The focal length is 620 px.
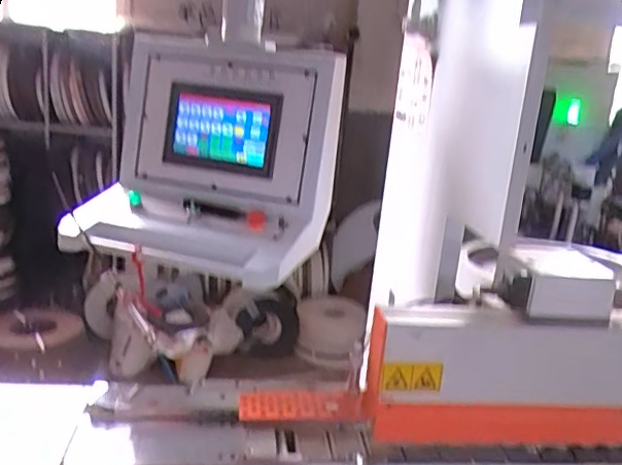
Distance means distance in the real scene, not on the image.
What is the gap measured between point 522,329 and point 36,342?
6.919 feet

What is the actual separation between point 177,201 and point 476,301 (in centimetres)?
66.8

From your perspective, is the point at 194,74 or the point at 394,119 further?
the point at 394,119

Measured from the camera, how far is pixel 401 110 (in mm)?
1604

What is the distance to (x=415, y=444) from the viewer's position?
1.095 meters

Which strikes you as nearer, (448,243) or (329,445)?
(329,445)

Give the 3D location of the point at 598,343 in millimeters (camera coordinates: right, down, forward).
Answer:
(504, 194, 1086)

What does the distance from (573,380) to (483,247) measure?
1.149 meters

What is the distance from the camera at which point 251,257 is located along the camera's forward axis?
1.205m

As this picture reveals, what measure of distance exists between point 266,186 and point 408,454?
0.628 meters

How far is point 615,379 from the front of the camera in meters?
1.102

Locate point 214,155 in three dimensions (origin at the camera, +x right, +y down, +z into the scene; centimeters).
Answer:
(-21.9, -17.4, 140.9)

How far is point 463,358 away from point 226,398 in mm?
451

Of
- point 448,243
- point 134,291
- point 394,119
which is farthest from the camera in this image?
point 394,119

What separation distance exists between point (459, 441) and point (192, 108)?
2.913ft

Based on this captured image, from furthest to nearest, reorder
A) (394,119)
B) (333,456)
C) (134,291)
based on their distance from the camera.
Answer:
(394,119) → (134,291) → (333,456)

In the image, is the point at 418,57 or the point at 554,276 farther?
the point at 418,57

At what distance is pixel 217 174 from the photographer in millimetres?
1415

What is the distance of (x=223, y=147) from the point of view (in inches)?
54.85

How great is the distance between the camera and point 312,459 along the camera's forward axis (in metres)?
1.071

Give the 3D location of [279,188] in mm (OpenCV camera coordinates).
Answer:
(-70, -97, 1373)

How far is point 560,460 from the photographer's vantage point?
3.679 ft

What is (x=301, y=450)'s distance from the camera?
1.083m
